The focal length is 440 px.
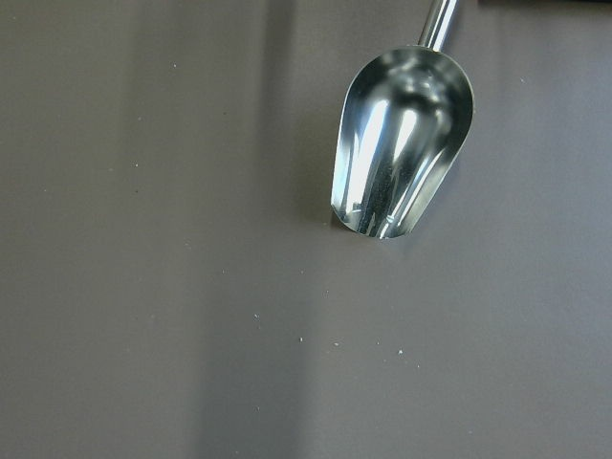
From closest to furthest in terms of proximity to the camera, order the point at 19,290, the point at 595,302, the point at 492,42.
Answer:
the point at 595,302 → the point at 492,42 → the point at 19,290

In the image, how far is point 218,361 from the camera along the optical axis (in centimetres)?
36.9

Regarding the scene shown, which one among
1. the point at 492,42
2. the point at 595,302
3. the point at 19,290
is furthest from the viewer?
the point at 19,290

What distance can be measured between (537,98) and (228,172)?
26.3 cm

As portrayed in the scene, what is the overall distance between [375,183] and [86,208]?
25.4 cm

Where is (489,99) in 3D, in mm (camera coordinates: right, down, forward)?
(149, -105, 363)

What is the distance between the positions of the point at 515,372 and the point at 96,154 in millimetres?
398

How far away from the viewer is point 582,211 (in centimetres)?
34.8

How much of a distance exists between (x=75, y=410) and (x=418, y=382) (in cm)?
29.0

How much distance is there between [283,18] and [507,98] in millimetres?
202

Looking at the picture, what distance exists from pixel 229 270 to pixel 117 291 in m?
0.10

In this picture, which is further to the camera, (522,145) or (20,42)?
(20,42)

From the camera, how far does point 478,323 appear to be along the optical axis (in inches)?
13.77

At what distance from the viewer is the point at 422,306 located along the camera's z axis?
13.99 inches

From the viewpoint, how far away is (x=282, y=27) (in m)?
0.39

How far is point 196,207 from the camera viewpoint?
0.38 m

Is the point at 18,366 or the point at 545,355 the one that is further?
the point at 18,366

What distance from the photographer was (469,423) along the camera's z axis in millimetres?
344

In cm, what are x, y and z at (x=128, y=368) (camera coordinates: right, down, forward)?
(-15.2, 12.0, 37.6)

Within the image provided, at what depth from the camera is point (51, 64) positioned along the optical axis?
0.41 metres

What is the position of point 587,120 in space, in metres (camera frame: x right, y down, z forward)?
(0.225, -0.086, 0.354)

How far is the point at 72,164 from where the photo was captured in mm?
398
